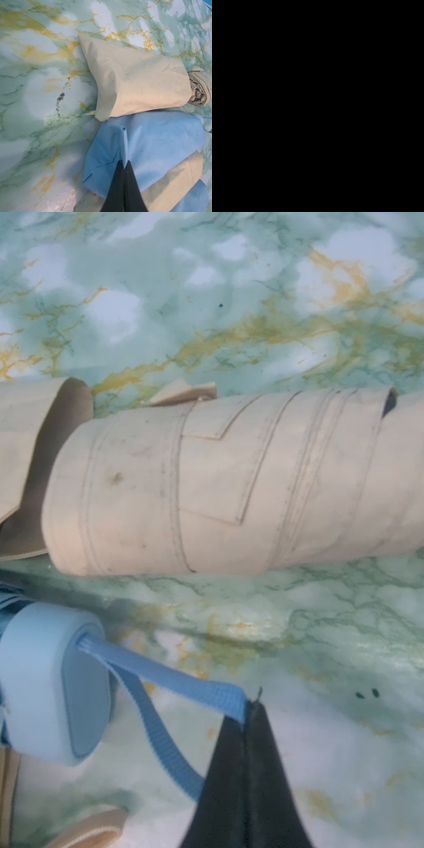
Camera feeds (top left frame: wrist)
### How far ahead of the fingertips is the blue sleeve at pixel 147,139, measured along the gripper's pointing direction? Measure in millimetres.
23

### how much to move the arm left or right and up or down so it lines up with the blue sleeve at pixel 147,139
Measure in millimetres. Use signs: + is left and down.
[-26, -5]

